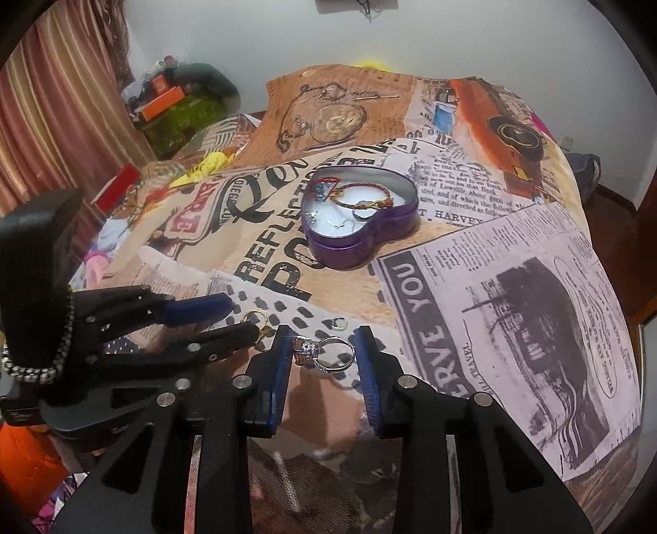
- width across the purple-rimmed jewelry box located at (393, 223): 9 cm
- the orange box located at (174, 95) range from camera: 104 cm
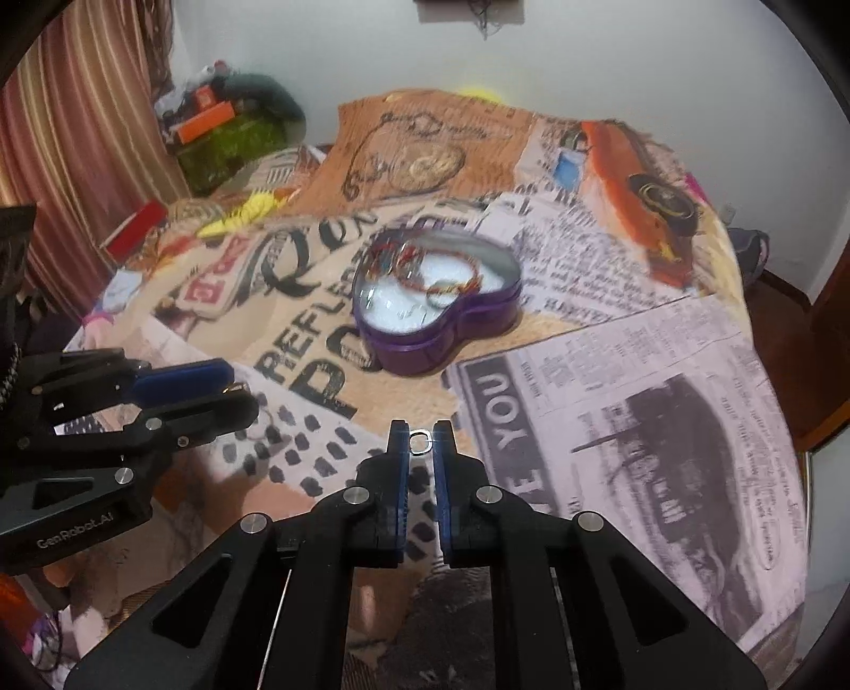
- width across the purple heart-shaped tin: 9 cm
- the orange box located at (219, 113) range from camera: 98 cm
